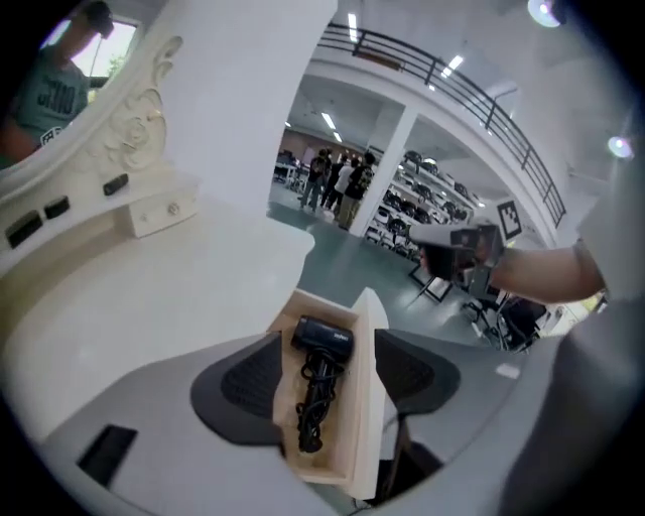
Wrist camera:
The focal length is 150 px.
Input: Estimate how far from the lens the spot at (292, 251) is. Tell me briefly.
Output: The distance between the lens and the spot at (292, 251) is 358 millimeters.
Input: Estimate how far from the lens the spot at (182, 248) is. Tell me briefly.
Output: The distance between the lens and the spot at (182, 248) is 239 millimeters.
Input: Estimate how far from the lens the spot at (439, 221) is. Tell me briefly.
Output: The distance between the lens and the spot at (439, 221) is 2561 millimeters.
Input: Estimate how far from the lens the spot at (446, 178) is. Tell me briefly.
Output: The distance between the lens and the spot at (446, 178) is 2056 millimeters.
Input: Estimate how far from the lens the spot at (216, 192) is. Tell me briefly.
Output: The distance between the lens and the spot at (216, 192) is 498 millimeters.
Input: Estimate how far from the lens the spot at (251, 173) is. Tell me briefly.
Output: The distance between the lens and the spot at (251, 173) is 671 millimeters.
